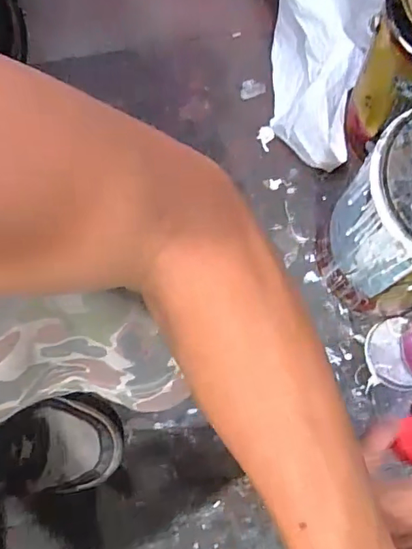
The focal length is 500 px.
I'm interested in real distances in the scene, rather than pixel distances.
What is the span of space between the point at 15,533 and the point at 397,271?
48.2 cm

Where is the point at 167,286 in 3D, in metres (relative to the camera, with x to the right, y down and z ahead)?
(-0.014, 0.005, 0.194)

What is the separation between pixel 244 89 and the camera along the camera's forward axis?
2.348 ft

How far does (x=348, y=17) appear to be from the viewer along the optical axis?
25.91 inches

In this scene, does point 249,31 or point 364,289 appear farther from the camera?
point 249,31

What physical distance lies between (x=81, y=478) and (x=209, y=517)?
0.146 m

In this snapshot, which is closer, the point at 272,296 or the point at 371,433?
the point at 272,296

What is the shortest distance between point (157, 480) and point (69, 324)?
1.248ft

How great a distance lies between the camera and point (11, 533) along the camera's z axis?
0.533 metres

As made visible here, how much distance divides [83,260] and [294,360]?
3.65 inches

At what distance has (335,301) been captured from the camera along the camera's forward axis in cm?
61.7

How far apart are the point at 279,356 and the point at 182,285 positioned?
0.164ft

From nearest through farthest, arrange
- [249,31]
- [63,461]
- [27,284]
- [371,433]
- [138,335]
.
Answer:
1. [27,284]
2. [138,335]
3. [371,433]
4. [63,461]
5. [249,31]

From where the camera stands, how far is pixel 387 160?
1.418ft

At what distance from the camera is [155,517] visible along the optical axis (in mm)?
536

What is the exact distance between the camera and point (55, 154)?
0.178 meters

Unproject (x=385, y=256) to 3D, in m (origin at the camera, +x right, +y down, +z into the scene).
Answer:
(0.168, -0.016, 0.454)

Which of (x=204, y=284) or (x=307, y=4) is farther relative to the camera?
(x=307, y=4)

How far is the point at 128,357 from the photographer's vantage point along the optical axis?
0.843 feet

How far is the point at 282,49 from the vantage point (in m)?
0.706

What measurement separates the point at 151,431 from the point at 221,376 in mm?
394

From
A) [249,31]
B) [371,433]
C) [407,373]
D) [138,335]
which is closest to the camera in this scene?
[138,335]

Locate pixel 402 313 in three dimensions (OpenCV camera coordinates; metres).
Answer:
(0.247, 0.050, 0.604)
